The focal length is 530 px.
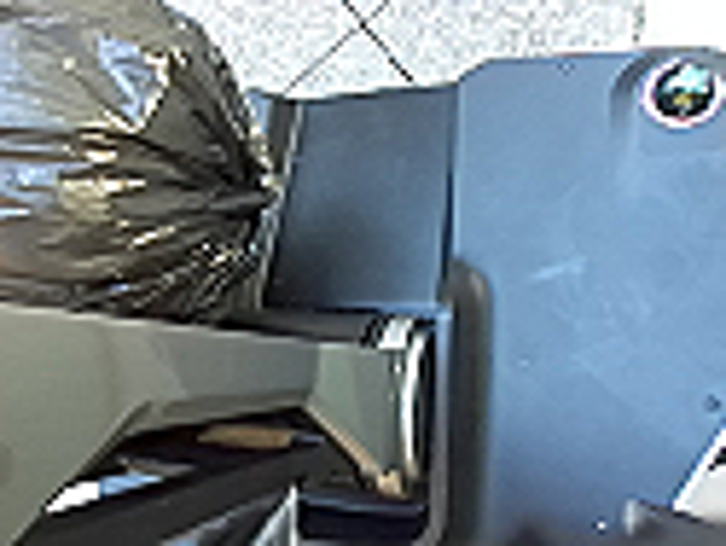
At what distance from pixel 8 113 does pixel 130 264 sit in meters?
0.086

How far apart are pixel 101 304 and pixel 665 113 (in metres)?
0.411

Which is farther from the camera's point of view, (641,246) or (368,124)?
(368,124)

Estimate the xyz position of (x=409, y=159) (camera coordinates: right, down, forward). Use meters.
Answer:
(0.049, -0.118, 0.544)

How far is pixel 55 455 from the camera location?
0.431ft

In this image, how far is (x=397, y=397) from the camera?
0.334m

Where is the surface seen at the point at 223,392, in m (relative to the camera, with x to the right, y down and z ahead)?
(-0.050, 0.044, 0.194)

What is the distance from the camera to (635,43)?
66.0 centimetres

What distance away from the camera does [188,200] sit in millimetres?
292

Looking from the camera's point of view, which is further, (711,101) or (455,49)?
(455,49)

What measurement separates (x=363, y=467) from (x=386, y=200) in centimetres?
29.8

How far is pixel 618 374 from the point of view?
1.213ft

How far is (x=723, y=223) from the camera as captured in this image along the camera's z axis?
368 mm

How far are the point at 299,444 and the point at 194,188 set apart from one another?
0.153 m

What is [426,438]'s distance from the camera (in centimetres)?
36.5

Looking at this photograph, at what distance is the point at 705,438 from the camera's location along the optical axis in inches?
13.49

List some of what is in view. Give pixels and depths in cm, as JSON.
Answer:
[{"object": "bag", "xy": [90, 159], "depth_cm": 26.1}]
